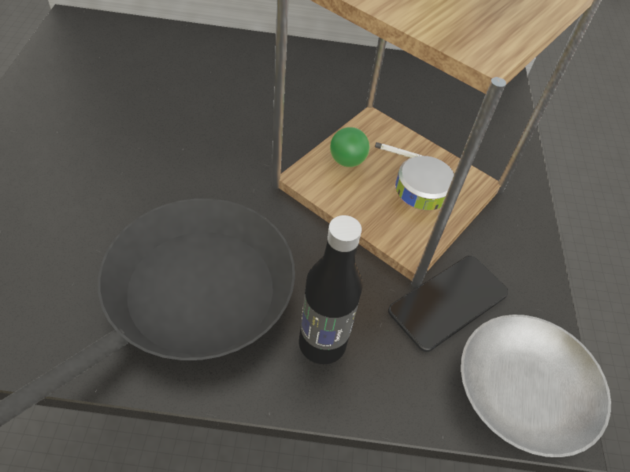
Which one is less deep in the scene, the can at (424, 182) or the bowl at (535, 385)? -> bowl
Which one is less deep in the scene, the bottle at (331, 295) or the pencil at (395, 150)? -> bottle
Which one is less deep in the scene, the spot at pixel (628, 105) or the spot at pixel (216, 204)? -> spot at pixel (216, 204)
Which one is less deep in the scene, the spot at pixel (441, 307) or the spot at pixel (615, 389)? -> spot at pixel (441, 307)
Which one is less deep in the scene, the spot at pixel (164, 411) or the spot at pixel (268, 251)? -> spot at pixel (164, 411)
Check: the spot at pixel (401, 271) nearer than 500 mm to camera? Answer yes or no. -> no
Tell me how far it is between the bowl at (535, 385) and the pencil at (395, 150). I need it in mm. Just the number. -> 403
